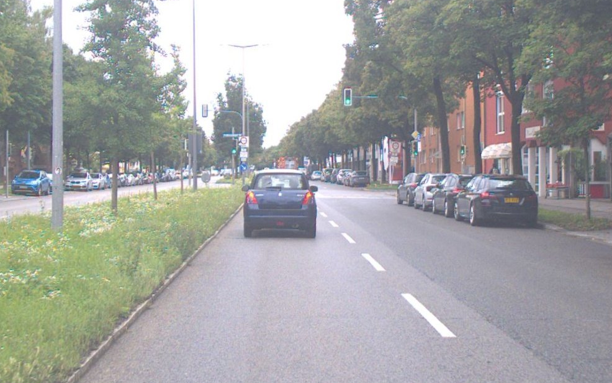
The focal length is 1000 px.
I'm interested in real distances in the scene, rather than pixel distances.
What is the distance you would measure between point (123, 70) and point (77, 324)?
618 inches

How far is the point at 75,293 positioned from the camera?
9069mm

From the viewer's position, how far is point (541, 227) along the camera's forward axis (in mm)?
29212

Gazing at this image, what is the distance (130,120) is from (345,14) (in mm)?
27409

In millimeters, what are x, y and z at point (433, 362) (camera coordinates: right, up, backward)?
(1042, -1323, -8215)

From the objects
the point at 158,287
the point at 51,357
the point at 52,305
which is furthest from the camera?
the point at 158,287

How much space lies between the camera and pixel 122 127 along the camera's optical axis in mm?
23129

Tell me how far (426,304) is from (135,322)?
12.4ft

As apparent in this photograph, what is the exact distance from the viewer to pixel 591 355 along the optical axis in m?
8.52

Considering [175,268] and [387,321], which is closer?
[387,321]

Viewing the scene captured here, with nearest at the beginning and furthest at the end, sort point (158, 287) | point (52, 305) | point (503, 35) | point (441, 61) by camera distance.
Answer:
point (52, 305) → point (158, 287) → point (503, 35) → point (441, 61)

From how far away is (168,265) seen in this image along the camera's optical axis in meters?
13.7

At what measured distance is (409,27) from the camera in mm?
35877

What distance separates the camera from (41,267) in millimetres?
10886

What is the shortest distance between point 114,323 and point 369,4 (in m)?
39.9

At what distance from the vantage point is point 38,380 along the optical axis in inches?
243

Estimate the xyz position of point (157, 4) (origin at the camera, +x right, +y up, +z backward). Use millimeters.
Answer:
(-3558, 4292, -23992)

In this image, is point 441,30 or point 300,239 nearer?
point 300,239

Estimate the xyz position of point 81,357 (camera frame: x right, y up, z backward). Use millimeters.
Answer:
(-1643, -1152, -7322)

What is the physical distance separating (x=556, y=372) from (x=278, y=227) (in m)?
14.1

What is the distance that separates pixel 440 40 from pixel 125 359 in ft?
97.2

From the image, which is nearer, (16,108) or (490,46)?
(490,46)

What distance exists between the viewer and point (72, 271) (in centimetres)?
1093
